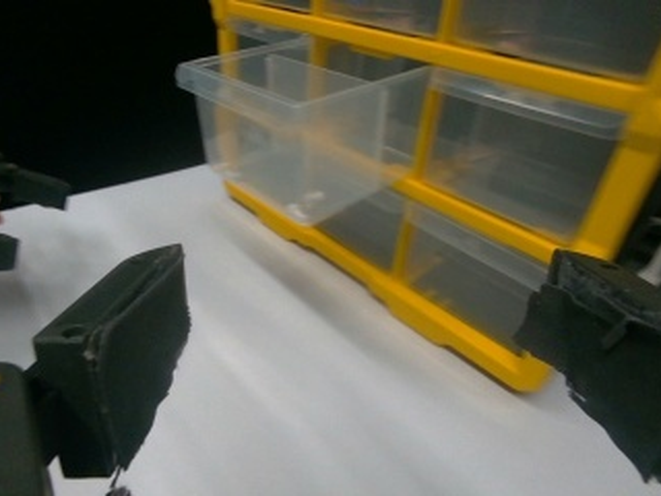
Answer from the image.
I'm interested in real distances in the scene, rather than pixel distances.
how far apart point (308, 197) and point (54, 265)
Roughly 11.4 inches

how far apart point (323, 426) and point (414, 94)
Roughly 8.9 inches

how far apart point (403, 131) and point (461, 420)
Roughly 7.9 inches

